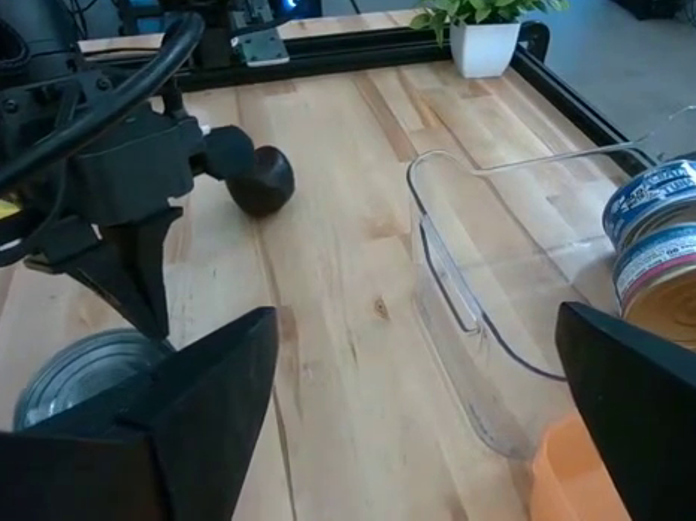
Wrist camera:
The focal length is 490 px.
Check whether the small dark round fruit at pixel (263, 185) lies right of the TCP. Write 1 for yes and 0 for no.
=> 0
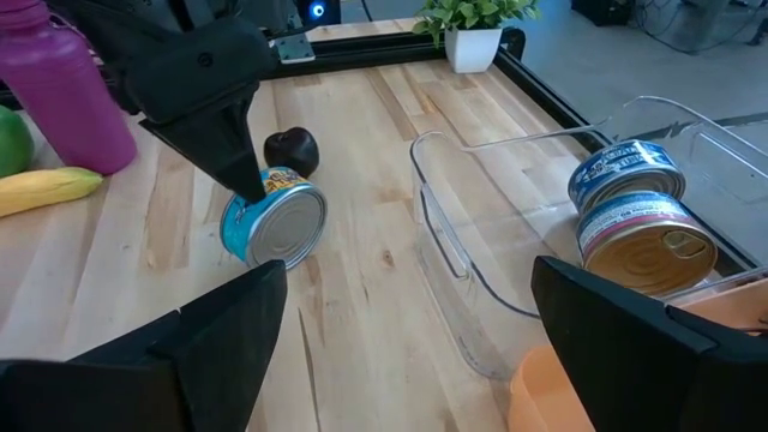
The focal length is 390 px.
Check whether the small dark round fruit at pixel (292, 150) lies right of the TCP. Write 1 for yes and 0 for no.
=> 0
